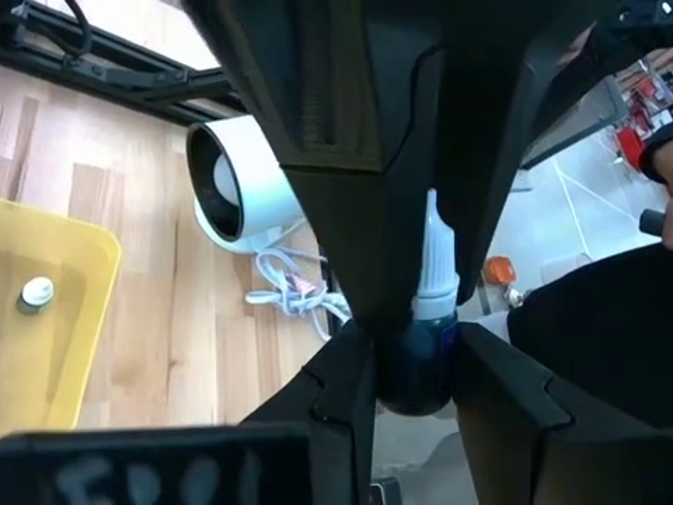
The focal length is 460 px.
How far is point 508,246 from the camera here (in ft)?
8.842

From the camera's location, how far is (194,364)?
435mm

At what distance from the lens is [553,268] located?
7.478 feet

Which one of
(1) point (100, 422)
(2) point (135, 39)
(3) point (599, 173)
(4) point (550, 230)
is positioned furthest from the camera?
(3) point (599, 173)

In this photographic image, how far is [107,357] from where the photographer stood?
1.294ft

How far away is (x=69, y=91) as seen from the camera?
468 mm

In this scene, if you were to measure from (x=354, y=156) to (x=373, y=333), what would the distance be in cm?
3.8

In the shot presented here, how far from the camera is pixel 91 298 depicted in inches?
15.89

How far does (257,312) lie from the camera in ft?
1.632

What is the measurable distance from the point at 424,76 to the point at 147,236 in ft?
1.434

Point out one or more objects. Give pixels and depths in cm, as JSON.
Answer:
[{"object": "blue bottle", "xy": [418, 368], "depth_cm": 9.1}]

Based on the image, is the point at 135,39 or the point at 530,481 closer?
the point at 530,481

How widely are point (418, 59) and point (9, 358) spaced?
39.9 cm

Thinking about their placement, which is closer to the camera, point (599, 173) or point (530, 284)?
point (530, 284)

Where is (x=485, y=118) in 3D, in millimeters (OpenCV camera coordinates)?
(27, -24, 81)

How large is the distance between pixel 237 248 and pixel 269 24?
1.501ft

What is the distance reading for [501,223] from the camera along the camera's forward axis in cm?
277.7

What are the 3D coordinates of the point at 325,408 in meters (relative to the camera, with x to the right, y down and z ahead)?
(-0.001, 0.022, 0.063)
